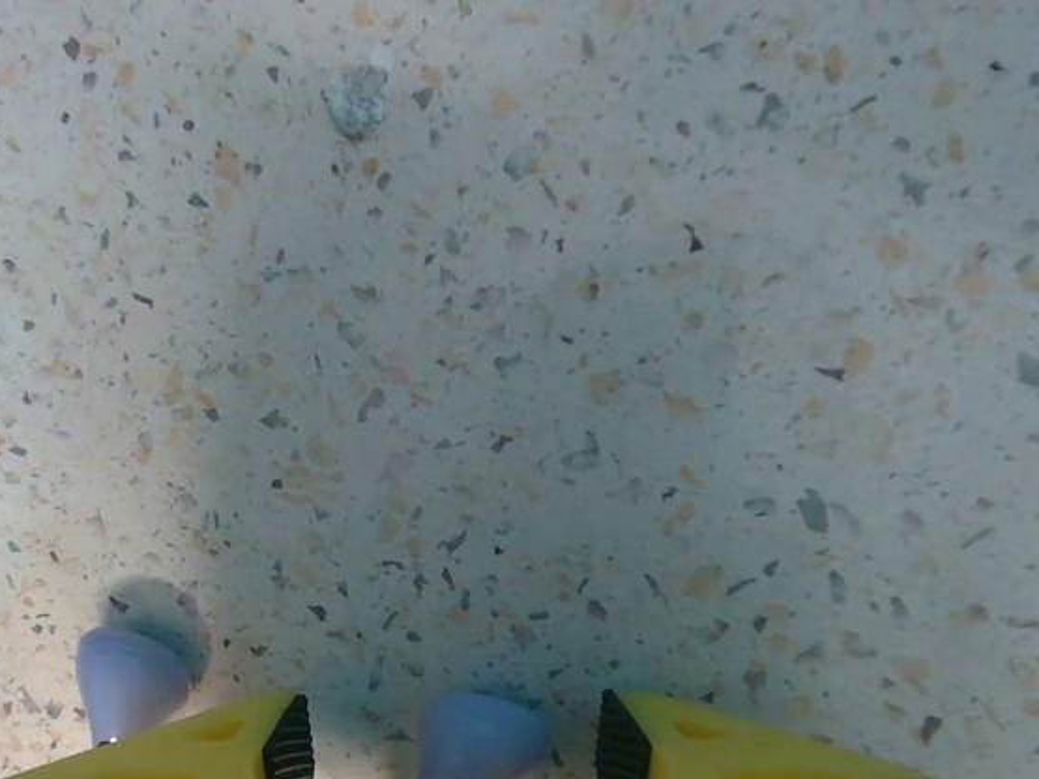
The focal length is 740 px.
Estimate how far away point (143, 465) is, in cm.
10.2
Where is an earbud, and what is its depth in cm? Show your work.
Location: (133, 682)
Edges: (82, 690), (183, 665)
Size in the image = sqrt((183 - 82)^2 + (690 - 665)^2) = 104 px
Physical size ≈ 1.3 cm
Depth = focal length * physical size / size in the image = 740 * 1.3 / 104 = 9.2 cm
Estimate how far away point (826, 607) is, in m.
0.09
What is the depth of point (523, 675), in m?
0.10
